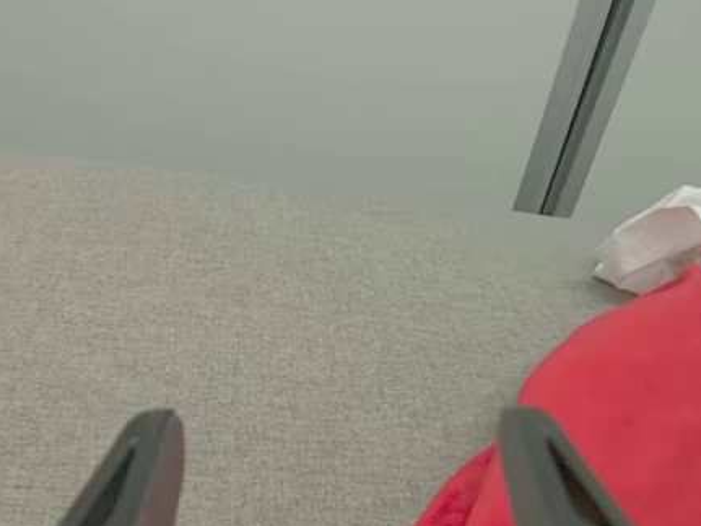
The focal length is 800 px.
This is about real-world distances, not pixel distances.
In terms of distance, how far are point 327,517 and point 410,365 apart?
8.3 centimetres

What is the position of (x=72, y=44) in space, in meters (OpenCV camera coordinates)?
(-0.227, -0.176, 0.676)

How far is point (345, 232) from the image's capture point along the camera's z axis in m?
0.395

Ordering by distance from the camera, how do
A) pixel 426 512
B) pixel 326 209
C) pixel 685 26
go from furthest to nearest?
pixel 685 26 → pixel 326 209 → pixel 426 512

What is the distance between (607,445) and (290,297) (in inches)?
5.48

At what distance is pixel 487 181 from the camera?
77.1 centimetres

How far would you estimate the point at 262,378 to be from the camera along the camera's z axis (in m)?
0.271

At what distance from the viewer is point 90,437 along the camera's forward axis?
0.235 meters

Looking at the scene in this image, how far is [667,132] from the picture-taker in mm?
771

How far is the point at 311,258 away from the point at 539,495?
0.903ft

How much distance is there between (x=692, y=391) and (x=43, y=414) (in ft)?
0.651

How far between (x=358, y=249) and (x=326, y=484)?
16.0cm

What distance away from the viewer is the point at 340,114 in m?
0.726

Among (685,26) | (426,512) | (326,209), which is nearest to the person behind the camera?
(426,512)

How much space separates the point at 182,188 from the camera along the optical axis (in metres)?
0.424

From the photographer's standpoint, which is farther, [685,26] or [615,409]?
[685,26]

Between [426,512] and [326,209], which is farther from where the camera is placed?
[326,209]

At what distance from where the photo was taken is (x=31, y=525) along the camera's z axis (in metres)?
0.205

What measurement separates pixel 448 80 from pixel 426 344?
456 mm

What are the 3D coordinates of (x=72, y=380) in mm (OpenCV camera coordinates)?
(-88, 37, 255)

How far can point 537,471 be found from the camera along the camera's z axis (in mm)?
89

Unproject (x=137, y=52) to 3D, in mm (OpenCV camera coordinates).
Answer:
(-176, -171, 683)

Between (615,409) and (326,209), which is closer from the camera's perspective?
(615,409)
